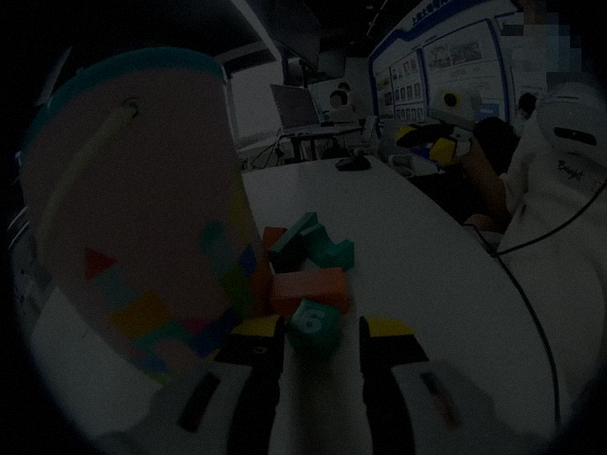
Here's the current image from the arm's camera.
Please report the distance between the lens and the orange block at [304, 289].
14.9 cm
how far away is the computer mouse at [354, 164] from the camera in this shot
51.8 cm
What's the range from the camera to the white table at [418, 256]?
20.4 cm
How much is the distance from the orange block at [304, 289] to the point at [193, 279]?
8.7 cm
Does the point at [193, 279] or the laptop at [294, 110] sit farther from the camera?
the laptop at [294, 110]
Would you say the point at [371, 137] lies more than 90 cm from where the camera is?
yes
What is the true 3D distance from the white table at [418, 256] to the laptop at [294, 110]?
86.1 cm
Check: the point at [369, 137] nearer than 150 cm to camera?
no
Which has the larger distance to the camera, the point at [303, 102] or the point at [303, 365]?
the point at [303, 102]
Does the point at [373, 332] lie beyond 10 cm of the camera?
no
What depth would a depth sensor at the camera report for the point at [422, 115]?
193.2 cm
